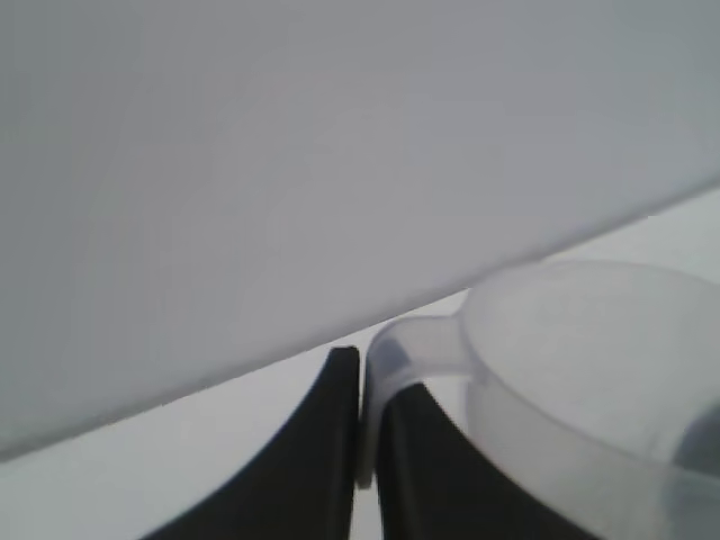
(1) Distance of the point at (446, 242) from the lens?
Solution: 47.9 centimetres
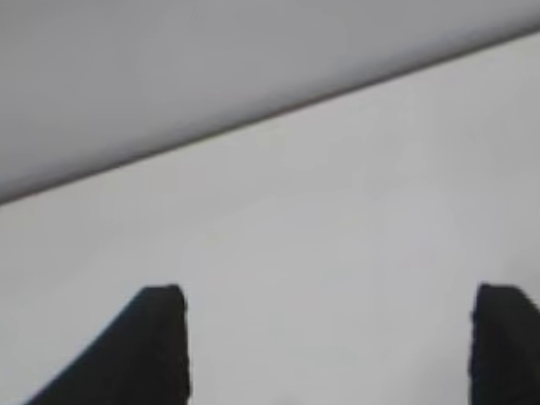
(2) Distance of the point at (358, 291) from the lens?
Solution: 36.9 centimetres
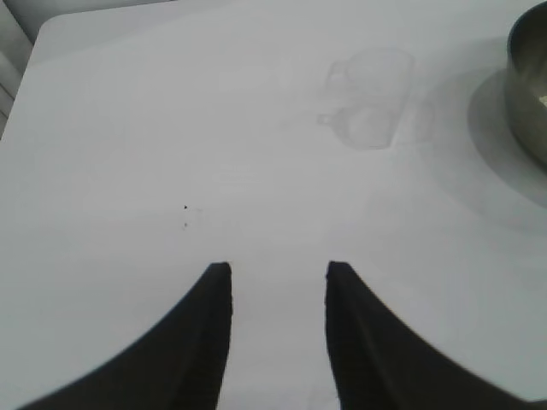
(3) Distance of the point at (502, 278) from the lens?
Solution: 36.4 centimetres
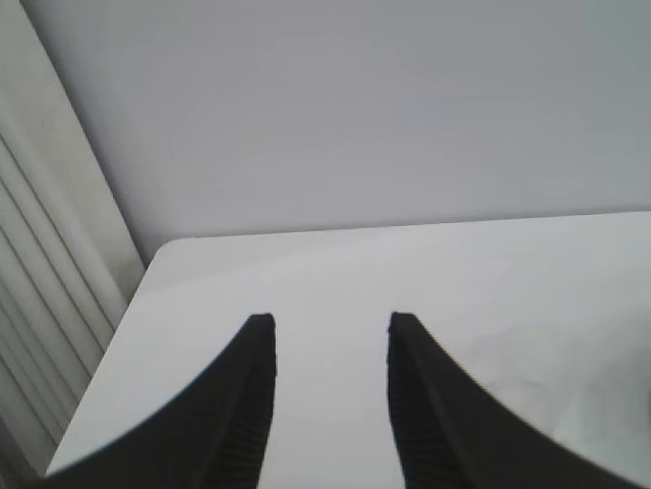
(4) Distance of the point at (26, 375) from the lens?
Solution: 67.9 centimetres
